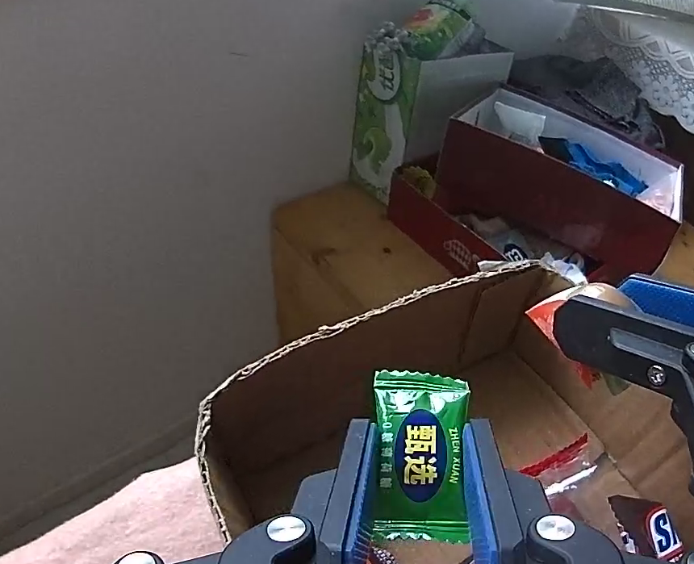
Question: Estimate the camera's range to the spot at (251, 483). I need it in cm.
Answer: Roughly 19.0 cm from the viewpoint.

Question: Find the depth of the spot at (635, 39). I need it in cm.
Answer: Depth: 75.2 cm.

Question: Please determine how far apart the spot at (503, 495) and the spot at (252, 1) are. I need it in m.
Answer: Just about 0.567 m.

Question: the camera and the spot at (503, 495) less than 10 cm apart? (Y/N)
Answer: Y

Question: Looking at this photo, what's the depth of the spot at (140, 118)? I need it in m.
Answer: Maybe 0.507 m.

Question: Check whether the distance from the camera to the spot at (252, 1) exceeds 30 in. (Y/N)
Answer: N

